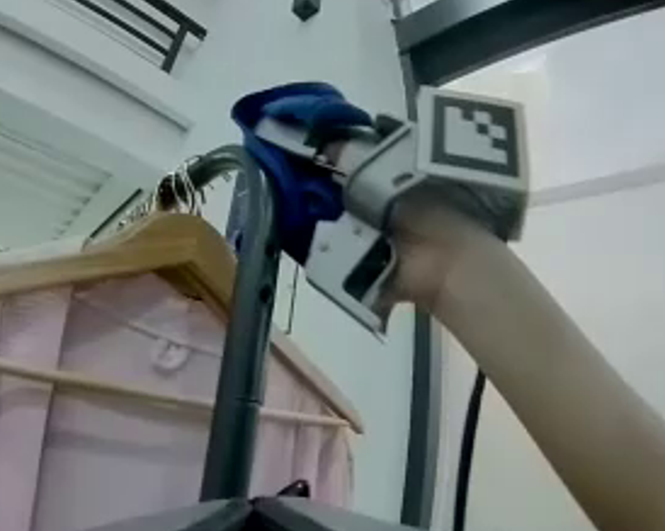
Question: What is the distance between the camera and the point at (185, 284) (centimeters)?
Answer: 27.9 cm

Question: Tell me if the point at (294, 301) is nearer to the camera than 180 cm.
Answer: Yes

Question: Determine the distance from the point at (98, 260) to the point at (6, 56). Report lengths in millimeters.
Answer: 1629 mm

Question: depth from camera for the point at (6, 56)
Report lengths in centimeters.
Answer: 104.1 cm

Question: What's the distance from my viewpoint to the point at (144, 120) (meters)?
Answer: 1.534 m

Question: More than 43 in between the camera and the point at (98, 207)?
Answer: Yes

